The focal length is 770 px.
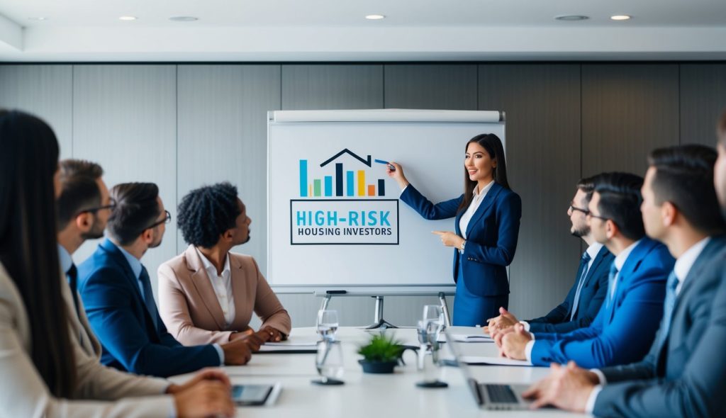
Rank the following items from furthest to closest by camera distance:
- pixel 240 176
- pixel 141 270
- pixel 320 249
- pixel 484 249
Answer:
1. pixel 240 176
2. pixel 320 249
3. pixel 484 249
4. pixel 141 270

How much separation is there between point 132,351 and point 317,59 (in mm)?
4067

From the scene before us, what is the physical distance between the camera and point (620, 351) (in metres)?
2.47

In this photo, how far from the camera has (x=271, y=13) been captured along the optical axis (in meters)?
5.48

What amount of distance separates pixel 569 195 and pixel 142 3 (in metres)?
3.65

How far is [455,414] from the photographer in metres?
1.92

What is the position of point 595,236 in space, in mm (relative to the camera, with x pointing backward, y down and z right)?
(-2814, 100, 853)

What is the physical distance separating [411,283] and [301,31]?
2123 mm

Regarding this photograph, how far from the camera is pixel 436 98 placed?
6312 mm

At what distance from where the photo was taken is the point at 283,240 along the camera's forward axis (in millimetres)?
5344

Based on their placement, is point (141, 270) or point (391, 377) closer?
point (391, 377)

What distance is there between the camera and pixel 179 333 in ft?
10.3

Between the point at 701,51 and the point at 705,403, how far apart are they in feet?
16.0

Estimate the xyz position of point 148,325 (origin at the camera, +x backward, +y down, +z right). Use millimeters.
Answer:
(-2781, 424, -779)

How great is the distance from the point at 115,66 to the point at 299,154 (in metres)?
2.02

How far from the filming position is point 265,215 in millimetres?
6355

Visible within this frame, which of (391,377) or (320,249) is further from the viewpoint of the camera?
(320,249)

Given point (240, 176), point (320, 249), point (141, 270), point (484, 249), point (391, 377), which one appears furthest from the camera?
point (240, 176)

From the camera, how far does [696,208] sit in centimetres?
207

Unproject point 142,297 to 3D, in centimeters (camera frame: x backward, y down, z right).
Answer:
(-274, 32, -79)

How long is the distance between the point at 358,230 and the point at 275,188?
25.7 inches

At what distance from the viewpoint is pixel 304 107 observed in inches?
249

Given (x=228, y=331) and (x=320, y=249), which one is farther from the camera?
(x=320, y=249)
